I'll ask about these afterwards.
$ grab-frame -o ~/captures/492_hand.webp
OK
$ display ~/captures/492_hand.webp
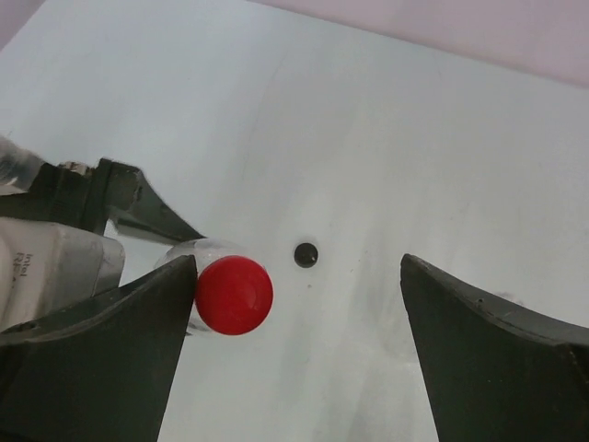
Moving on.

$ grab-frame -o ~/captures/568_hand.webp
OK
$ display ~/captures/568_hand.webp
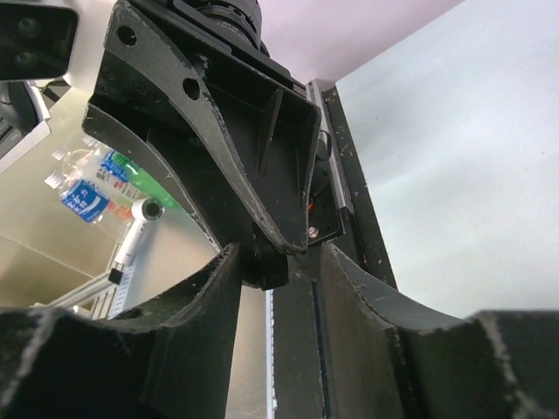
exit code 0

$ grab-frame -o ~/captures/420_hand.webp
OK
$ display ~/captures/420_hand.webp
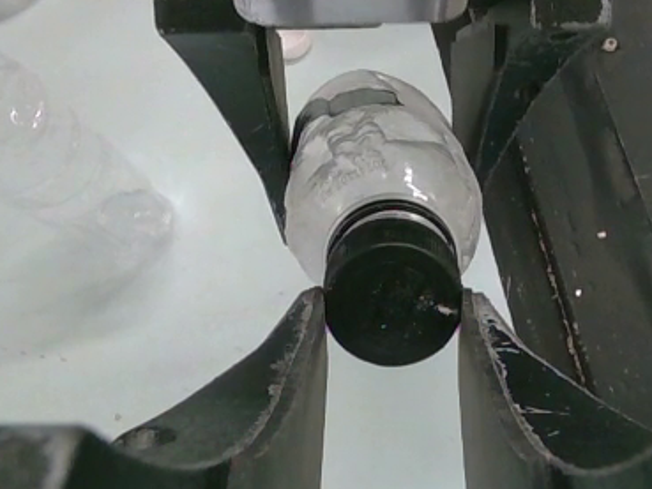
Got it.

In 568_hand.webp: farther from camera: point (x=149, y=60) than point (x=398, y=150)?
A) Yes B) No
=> B)
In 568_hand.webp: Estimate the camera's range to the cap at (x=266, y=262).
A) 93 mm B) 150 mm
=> B)
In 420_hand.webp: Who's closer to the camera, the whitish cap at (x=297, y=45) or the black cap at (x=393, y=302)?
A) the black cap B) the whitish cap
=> A)
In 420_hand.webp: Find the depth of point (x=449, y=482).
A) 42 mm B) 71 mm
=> A)
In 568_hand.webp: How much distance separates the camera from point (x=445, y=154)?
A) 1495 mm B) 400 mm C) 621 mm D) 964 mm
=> B)
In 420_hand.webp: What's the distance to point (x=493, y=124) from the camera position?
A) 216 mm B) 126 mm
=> A)
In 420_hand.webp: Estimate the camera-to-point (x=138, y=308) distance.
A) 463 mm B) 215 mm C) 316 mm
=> A)
